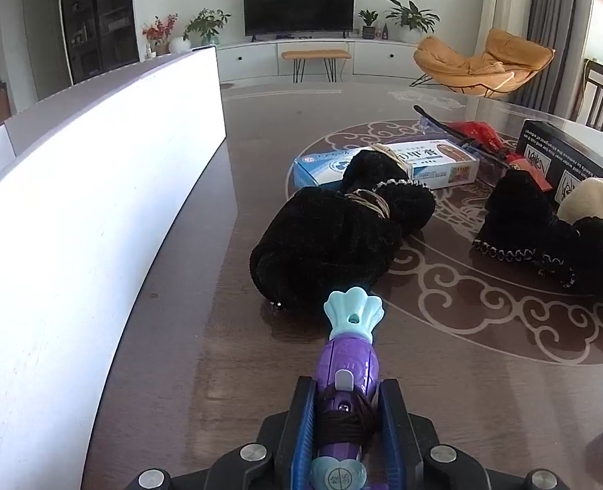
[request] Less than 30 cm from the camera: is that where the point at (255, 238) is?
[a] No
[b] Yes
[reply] [b]
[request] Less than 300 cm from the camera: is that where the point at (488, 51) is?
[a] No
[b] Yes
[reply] [b]
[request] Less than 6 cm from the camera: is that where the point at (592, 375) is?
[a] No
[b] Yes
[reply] [a]
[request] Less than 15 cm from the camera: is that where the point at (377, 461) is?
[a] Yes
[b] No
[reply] [a]
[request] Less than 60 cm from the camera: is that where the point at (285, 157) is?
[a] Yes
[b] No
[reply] [a]
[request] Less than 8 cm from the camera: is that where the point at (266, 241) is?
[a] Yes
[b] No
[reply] [b]
